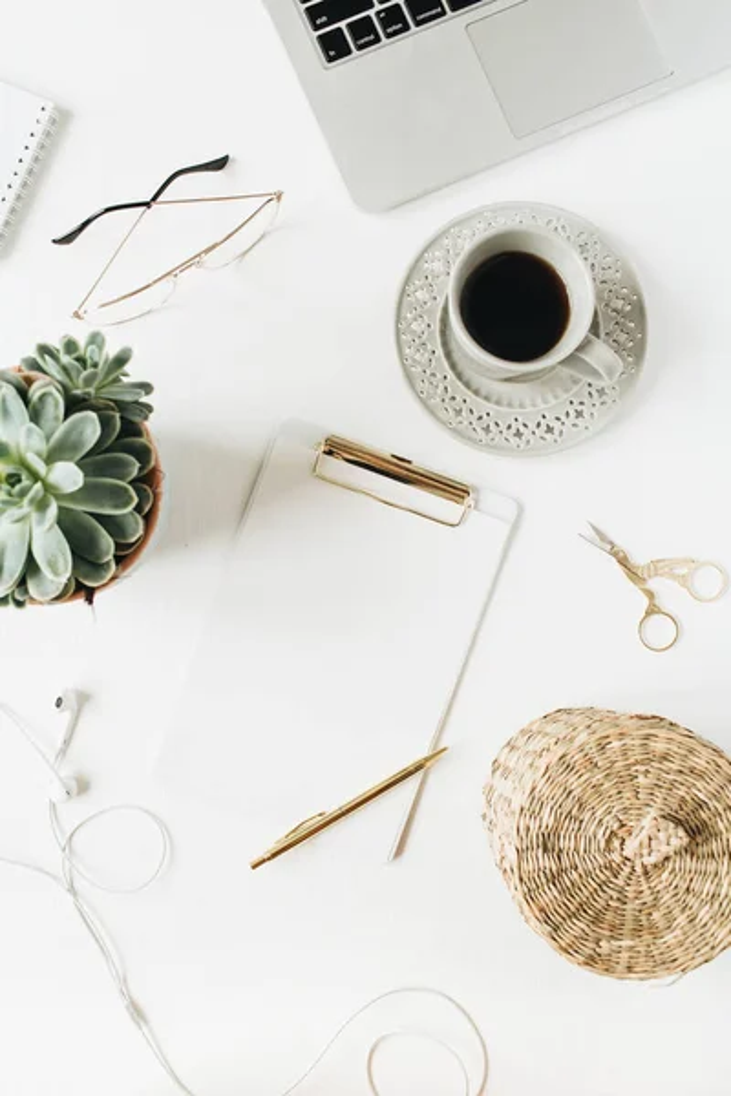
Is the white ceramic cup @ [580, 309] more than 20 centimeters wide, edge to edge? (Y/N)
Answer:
N
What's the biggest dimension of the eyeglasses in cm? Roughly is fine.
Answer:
about 15 centimeters
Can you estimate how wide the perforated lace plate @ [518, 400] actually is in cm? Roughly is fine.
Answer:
about 15 centimeters
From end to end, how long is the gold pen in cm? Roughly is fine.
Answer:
about 14 centimeters
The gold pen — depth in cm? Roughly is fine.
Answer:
about 89 centimeters
